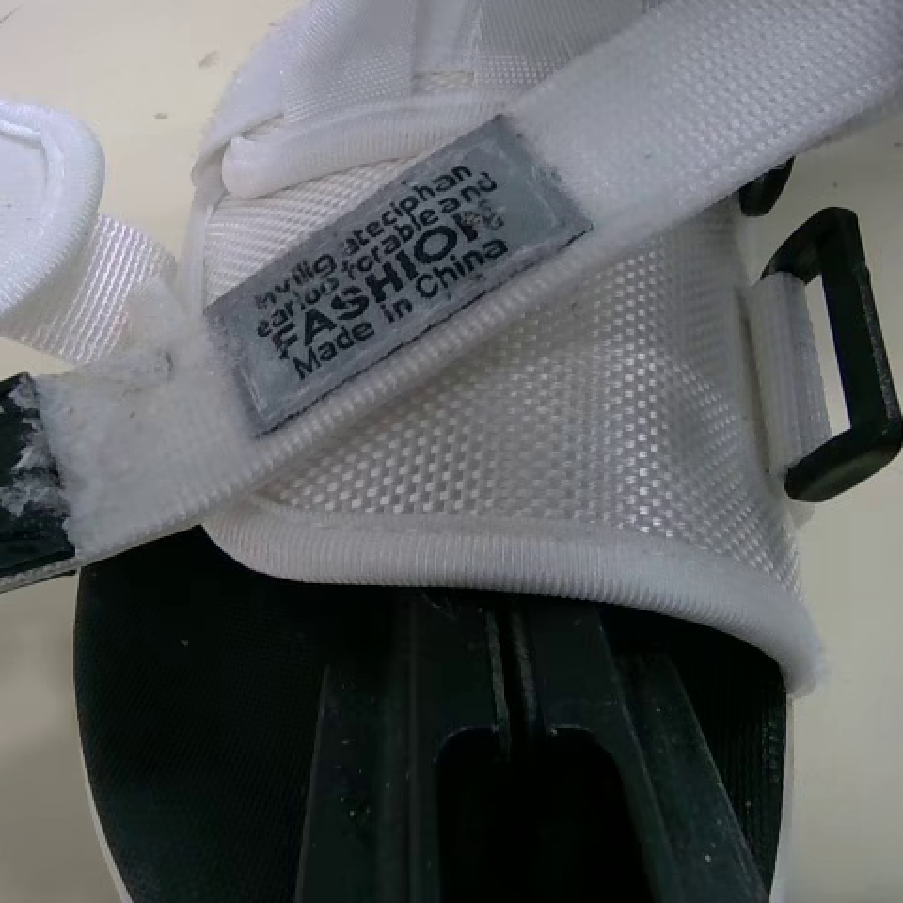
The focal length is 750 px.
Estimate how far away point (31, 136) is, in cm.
9.8
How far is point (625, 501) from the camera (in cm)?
7.1
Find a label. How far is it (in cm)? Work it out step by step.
Position in the image: (478, 215)
Opposite edges: (233, 366), (544, 171)
Apparent size = √((544 − 233)² + (366 − 171)²) = 367 px
Real size ≈ 3.7 cm
Distance from the camera = focal length × real size ÷ apparent size = 750 × 3.7 ÷ 367 = 7.6 cm
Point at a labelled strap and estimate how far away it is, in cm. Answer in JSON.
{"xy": [791, 399], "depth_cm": 10.1}
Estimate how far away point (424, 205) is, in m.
0.074
